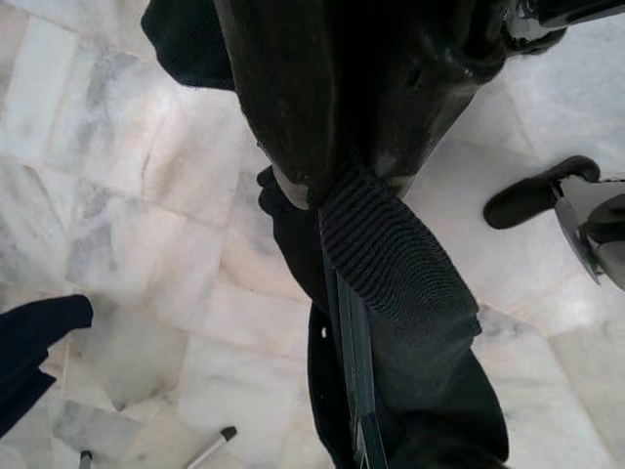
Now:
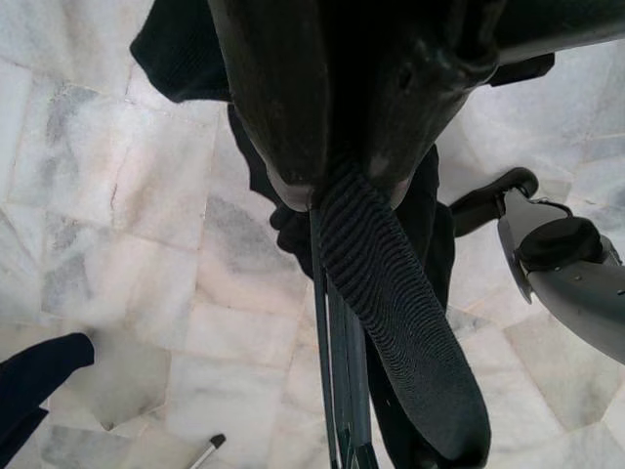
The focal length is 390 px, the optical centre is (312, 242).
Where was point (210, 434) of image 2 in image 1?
[221, 425]
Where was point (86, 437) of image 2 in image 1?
[97, 415]
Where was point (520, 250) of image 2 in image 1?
[589, 222]
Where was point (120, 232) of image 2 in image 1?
[149, 203]
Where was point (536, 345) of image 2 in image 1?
[585, 359]
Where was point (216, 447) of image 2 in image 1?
[226, 441]
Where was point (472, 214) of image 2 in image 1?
[522, 203]
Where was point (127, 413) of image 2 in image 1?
[139, 395]
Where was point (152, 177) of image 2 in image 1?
[186, 148]
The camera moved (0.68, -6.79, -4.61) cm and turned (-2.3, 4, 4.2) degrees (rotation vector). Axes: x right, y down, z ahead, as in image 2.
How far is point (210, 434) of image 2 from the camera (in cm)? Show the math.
Match in image 1: (221, 425)
Lens distortion: small
Without the rotation = (221, 425) rotated by (2.3, -4, -4.2) degrees = (207, 416)
Shift in y = 416 − 434 = -18 px
Pixels from centre = 416 − 242 = 174 px
Depth = (focal length × move down − pixels from centre × move ahead) / shift = (390 × (-6.79) − 174 × (-4.61)) / (-18) = (-2648.1 − (-802.14)) / (-18) = -1845.96 / (-18) = 102.6 cm
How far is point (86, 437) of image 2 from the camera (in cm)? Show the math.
Match in image 1: (97, 415)
Lens distortion: small
Without the rotation = (97, 415) rotated by (2.3, -4, -4.2) degrees = (78, 420)
Shift in y = 420 − 437 = -17 px
Pixels from centre = 420 − 242 = 178 px
Depth = (focal length × move down − pixels from centre × move ahead) / shift = (390 × (-6.79) − 178 × (-4.61)) / (-17) = (-2648.1 − (-820.58)) / (-17) = -1827.52 / (-17) = 107.5 cm
